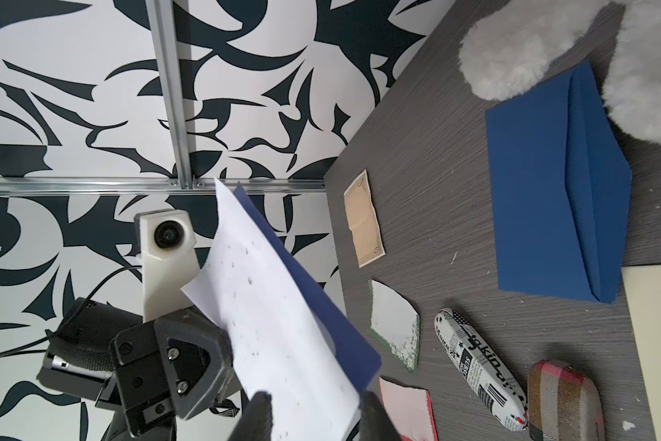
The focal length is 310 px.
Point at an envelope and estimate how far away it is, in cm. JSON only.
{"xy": [557, 164], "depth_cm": 33.2}
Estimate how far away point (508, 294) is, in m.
0.395
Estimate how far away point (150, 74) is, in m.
0.532
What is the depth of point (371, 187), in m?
0.707
